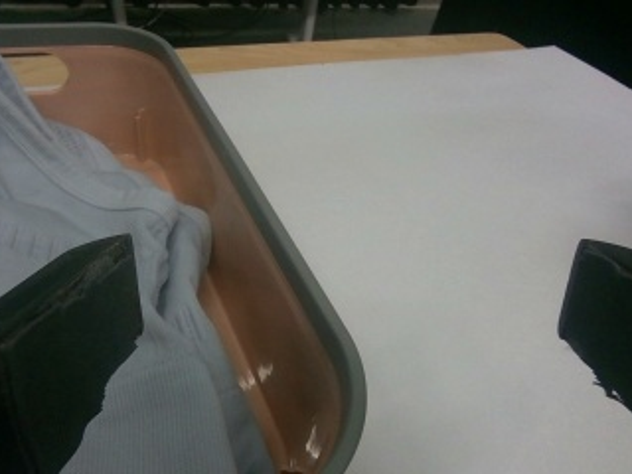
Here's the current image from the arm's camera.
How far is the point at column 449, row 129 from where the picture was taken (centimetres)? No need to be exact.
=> 41 cm
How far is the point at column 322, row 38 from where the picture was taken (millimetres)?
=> 2060 mm
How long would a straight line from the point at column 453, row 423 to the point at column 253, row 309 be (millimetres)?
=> 114 mm
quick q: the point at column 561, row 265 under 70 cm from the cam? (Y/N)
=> Y
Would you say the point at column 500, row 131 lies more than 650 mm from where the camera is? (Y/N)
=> N
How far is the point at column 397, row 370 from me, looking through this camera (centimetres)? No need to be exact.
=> 23 cm
